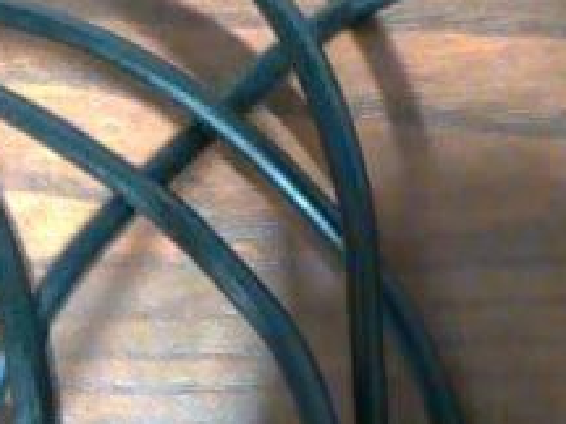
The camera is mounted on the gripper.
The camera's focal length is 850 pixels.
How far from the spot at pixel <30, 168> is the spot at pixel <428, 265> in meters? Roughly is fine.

Roughly 0.07 meters

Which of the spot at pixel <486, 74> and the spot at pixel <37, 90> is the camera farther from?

The spot at pixel <37, 90>

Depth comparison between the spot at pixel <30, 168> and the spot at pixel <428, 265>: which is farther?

The spot at pixel <30, 168>

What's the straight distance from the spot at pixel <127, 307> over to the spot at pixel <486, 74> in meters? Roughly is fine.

Roughly 0.07 meters

